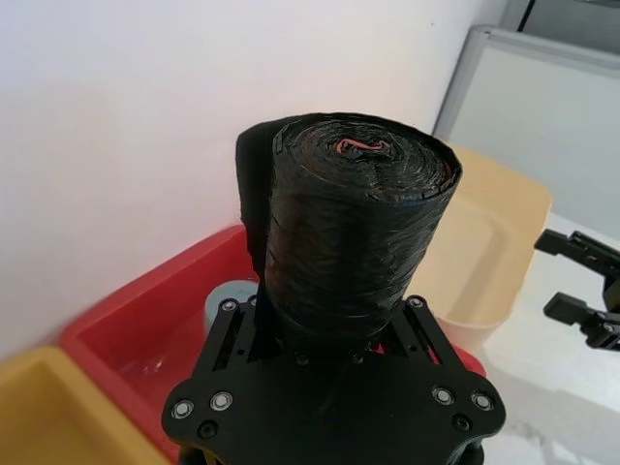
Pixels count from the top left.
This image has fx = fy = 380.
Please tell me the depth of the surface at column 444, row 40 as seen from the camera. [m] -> 0.546 metres or so.
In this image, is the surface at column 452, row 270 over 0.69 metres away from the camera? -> no
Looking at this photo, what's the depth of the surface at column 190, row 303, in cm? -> About 32.9 centimetres from the camera.
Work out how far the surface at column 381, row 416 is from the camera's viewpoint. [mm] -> Approximately 93 millimetres.
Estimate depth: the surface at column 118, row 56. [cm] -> Around 19.5 centimetres.
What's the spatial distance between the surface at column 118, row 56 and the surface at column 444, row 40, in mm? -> I get 495 millimetres.
